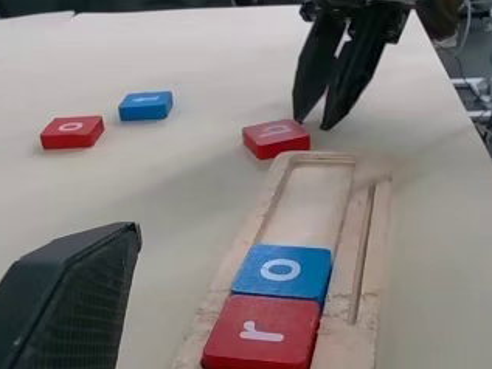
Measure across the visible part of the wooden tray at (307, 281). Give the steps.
Physical span ≈ 6.2 cm
Edge pixels: (219, 271), (384, 290)
Apparent span = √((384 − 219)² + (290 − 271)²) = 166 px
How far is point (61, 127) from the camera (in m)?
0.356
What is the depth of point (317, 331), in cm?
19.0
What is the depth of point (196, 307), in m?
0.230
